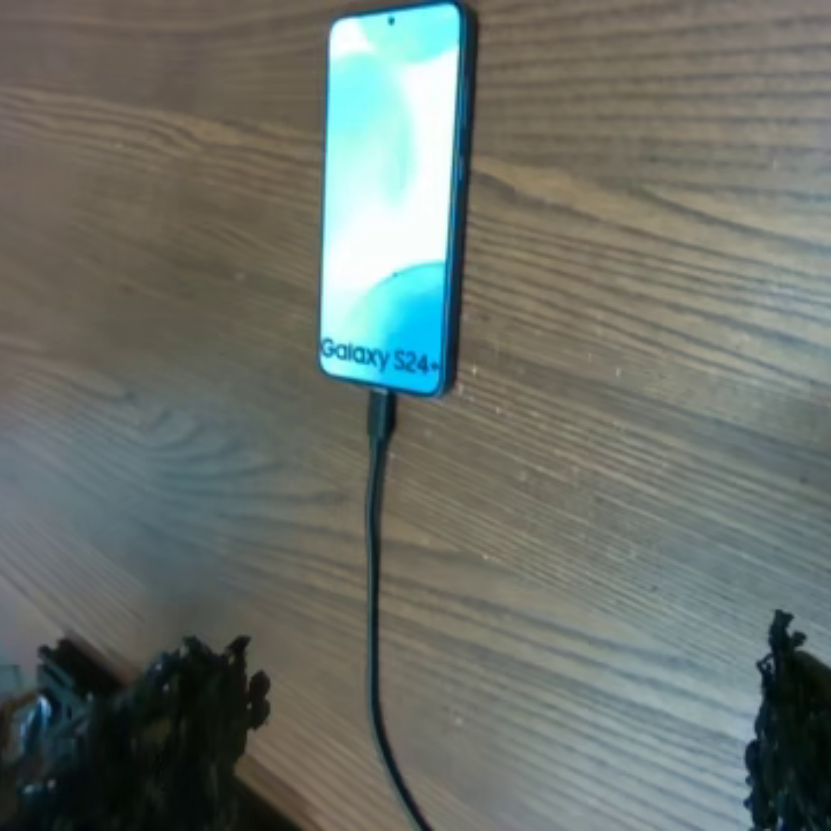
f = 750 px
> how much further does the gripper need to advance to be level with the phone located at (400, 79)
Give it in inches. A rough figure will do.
Around 10 in
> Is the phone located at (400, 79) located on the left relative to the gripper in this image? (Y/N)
Y
